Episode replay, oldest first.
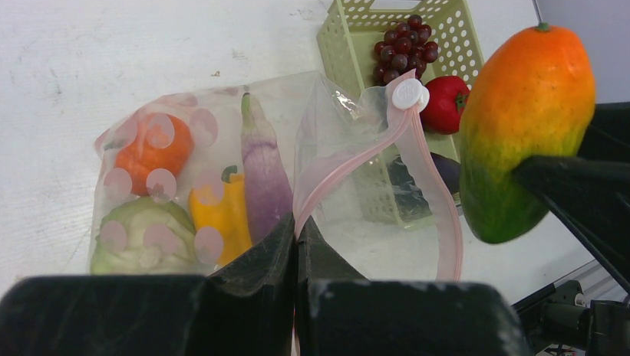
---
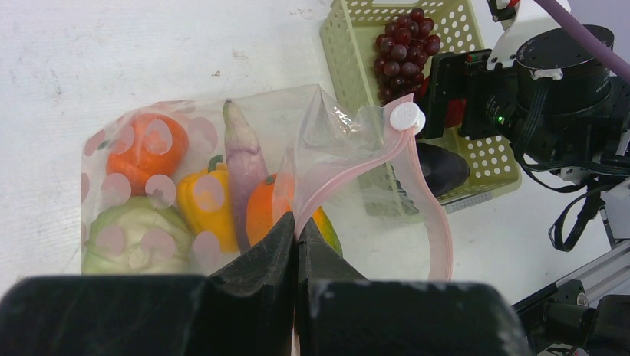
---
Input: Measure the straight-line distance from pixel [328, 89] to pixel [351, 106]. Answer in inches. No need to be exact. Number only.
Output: 2
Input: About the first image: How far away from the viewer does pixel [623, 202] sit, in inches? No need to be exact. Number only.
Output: 6
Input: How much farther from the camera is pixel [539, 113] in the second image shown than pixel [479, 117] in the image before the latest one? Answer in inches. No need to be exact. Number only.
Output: 4
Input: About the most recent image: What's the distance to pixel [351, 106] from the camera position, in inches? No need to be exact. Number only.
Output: 17
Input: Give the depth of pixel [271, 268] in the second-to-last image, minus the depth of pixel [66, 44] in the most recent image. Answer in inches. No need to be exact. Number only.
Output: -10
